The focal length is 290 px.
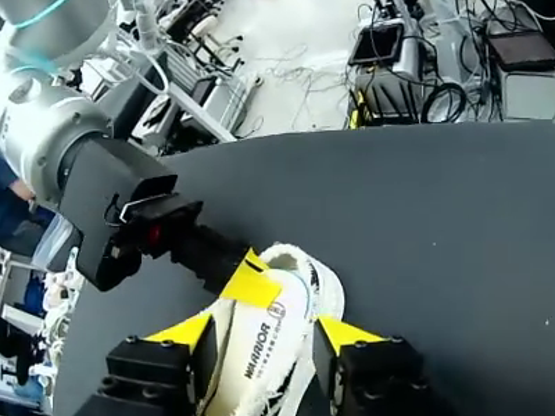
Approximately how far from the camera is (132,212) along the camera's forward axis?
0.554ft

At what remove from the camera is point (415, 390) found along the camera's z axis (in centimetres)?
6.6

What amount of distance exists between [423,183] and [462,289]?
0.094m

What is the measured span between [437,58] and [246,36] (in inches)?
90.71

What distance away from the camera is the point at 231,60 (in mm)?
2480

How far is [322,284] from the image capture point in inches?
7.98

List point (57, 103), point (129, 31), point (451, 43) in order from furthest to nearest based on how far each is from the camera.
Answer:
point (129, 31)
point (451, 43)
point (57, 103)

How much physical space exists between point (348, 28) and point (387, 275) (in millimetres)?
2090

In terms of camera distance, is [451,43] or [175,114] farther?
[175,114]

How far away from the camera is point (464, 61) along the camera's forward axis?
33.35 inches

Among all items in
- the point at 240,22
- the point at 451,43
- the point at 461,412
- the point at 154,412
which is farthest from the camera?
the point at 240,22

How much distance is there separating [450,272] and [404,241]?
0.046m

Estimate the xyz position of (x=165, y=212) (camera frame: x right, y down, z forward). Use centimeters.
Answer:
(-7.4, 0.3, 18.4)

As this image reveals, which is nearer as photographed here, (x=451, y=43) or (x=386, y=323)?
(x=386, y=323)

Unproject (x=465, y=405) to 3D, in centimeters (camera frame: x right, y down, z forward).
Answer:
(12.9, 13.2, 13.4)

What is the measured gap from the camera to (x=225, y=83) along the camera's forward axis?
1718mm

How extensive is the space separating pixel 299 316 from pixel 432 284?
10.1 centimetres

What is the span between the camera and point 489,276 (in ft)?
0.543

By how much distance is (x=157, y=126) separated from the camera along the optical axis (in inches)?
76.25

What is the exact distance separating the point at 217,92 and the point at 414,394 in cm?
181.4

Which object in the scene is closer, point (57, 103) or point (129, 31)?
point (57, 103)

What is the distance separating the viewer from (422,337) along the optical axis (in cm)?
17.6

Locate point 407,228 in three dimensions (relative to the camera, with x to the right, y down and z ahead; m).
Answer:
(0.104, 0.016, 0.219)
